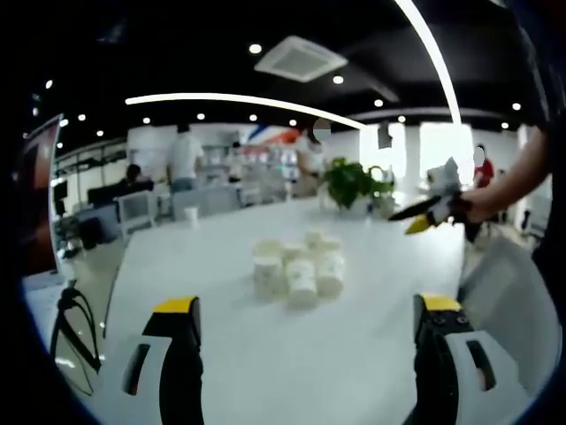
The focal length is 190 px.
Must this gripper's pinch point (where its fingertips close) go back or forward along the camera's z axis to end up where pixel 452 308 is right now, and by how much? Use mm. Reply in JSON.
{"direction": "back", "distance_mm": 57}

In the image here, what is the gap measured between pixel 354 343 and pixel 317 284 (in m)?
0.15

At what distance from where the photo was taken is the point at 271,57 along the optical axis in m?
1.70

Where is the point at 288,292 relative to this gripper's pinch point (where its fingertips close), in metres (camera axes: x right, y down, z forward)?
(-0.023, 0.092, 0.211)

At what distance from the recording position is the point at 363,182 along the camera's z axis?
877 mm

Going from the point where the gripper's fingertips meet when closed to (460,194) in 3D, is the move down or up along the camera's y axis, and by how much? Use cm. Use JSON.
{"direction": "up", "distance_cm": 9.8}

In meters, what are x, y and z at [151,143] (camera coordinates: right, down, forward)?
(-3.774, -1.833, 3.303)

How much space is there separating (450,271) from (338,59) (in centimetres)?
256.9

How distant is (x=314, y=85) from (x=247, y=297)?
4183mm

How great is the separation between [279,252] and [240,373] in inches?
10.30

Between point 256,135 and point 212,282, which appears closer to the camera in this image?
point 212,282

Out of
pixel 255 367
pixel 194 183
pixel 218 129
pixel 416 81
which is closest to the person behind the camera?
pixel 255 367

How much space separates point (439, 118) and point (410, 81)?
1.85m

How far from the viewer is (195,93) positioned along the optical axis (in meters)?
2.68

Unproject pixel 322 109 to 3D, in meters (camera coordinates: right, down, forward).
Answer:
(0.552, -3.007, 4.625)

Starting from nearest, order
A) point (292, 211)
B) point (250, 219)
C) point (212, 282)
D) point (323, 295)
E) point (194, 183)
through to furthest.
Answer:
point (323, 295) < point (212, 282) < point (250, 219) < point (292, 211) < point (194, 183)

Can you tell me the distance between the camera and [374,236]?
2.254 feet

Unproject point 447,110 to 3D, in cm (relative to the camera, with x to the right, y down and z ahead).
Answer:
(331.7, -245.4, 282.6)

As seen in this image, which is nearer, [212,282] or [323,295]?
[323,295]

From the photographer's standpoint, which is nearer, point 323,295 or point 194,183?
point 323,295

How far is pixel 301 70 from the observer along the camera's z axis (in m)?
2.06

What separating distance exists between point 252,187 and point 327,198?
212.3 cm

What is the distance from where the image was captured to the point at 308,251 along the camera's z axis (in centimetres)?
42.1

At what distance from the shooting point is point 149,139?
10.643ft

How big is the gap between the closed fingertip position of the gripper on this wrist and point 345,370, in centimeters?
18.5

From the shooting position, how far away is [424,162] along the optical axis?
4.09 m

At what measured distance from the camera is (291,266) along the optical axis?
37.0 cm
